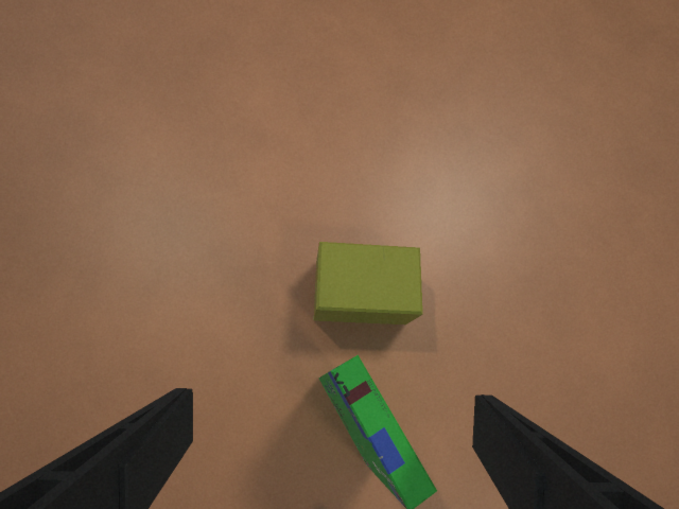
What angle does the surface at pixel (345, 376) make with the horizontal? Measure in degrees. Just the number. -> 0
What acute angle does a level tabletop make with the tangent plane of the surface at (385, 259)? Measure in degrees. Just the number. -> 0
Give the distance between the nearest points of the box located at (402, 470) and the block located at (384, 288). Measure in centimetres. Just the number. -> 2.8
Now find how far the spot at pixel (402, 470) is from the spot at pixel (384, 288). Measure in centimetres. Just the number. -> 10.0
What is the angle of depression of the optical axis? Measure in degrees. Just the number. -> 70
